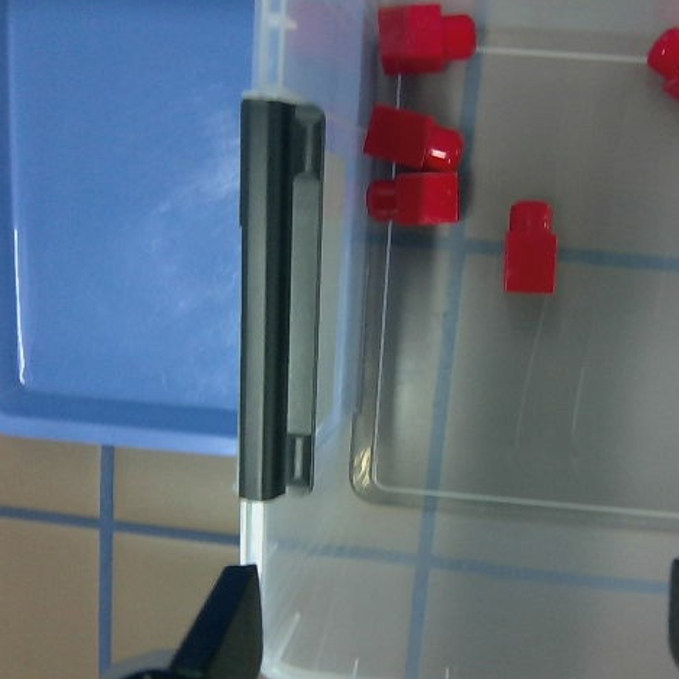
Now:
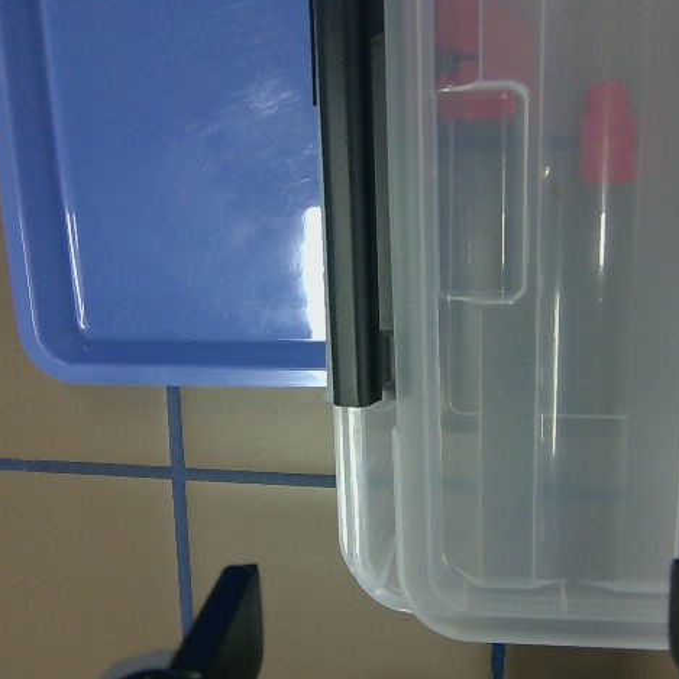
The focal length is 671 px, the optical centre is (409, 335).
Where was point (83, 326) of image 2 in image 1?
[23, 379]
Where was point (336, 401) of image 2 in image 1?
[241, 493]
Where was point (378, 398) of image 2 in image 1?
[281, 493]
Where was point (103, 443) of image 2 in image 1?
[35, 492]
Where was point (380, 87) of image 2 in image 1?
[298, 219]
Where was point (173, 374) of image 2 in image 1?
[107, 432]
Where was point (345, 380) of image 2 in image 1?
[250, 474]
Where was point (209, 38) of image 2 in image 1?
[167, 124]
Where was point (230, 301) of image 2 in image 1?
[169, 367]
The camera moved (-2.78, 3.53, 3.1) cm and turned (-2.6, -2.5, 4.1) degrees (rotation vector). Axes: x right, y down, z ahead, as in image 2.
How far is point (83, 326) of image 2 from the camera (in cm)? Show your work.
Match in image 1: (23, 379)
Lens distortion: small
Without the rotation = (23, 379) rotated by (2.6, 2.5, -4.1) degrees = (65, 374)
Disparity in y = 374 − 326 = 48 px
Pixels from centre = 374 − 335 = 39 px
Depth = (focal length × move down − pixels from centre × move ahead) ÷ disparity = (671 × 3.53 − 39 × 3.1) ÷ 48 = (2368.63 − 120.9) ÷ 48 = 2247.73 ÷ 48 = 46.8 cm
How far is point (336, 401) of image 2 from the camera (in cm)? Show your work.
Match in image 1: (241, 493)
Lens distortion: small
Without the rotation = (241, 493) rotated by (2.6, 2.5, -4.1) degrees = (284, 470)
Disparity in y = 470 − 401 = 69 px
Pixels from centre = 470 − 335 = 135 px
Depth = (focal length × move down − pixels from centre × move ahead) ÷ disparity = (671 × 3.53 − 135 × 3.1) ÷ 69 = (2368.63 − 418.5) ÷ 69 = 1950.13 ÷ 69 = 28.3 cm
